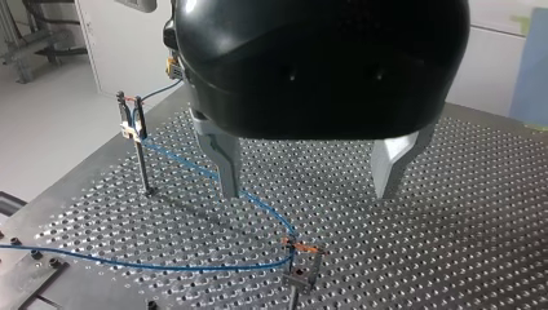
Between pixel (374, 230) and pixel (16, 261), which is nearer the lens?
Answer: pixel (16, 261)
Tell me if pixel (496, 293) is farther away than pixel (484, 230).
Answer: no
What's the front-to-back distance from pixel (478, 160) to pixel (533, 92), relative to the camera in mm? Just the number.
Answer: 309
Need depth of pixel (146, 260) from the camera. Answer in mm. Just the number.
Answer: 509
